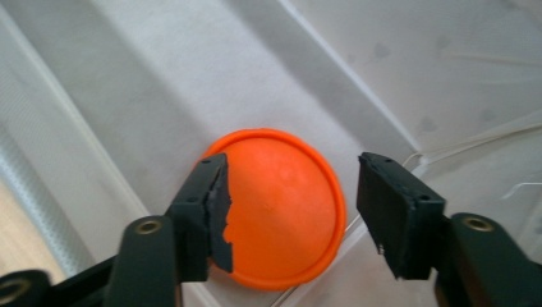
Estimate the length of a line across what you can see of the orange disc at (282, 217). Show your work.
Real size ~ 14.0 cm
Edge pixels: (263, 129), (298, 284)
Apparent size = sqrt((298 - 263)**2 + (284 - 129)**2) = 159 px
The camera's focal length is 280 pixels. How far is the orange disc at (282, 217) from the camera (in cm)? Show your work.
Depth = focal length * real size / apparent size = 280 * 14.0 / 159 = 24.7 cm
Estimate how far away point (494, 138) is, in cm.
23.8
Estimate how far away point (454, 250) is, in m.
0.061
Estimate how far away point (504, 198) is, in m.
0.200
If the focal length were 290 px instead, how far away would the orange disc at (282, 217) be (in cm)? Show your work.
Depth = focal length * real size / apparent size = 290 * 14.0 / 159 = 25.5 cm
